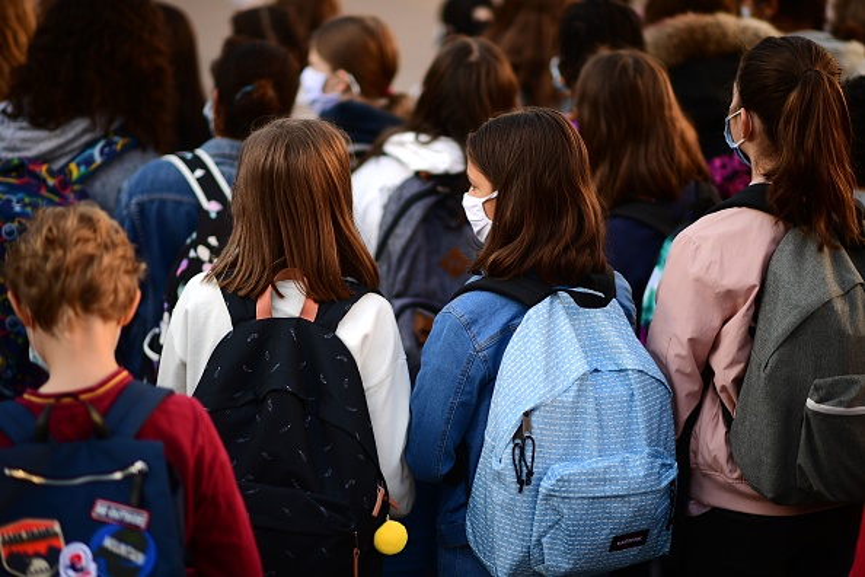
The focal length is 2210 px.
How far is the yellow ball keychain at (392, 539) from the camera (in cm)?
523.4
